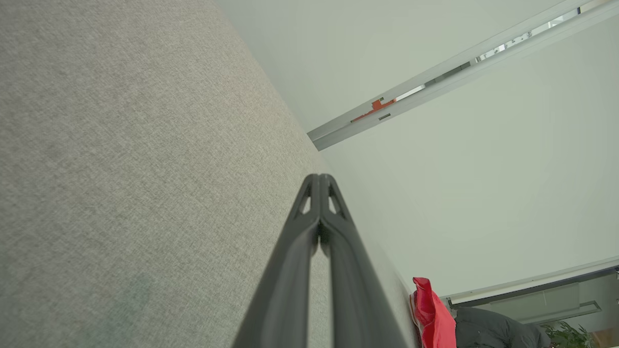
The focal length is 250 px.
What distance is the point at [526, 257] from the camera at (m)? 0.926
what depth is the point at [509, 134] at
Report lengths in m. 0.681
What is the distance between the camera and the point at [75, 274] (m)? 0.122
Find the distance between the point at [421, 323] and the point at [428, 158]. Report lengths in m. 0.461
Say the depth of the point at [516, 20]. Report lengths in m. 0.532
how far the point at [75, 274] from the point at [516, 20]
Report lengths in m. 0.828
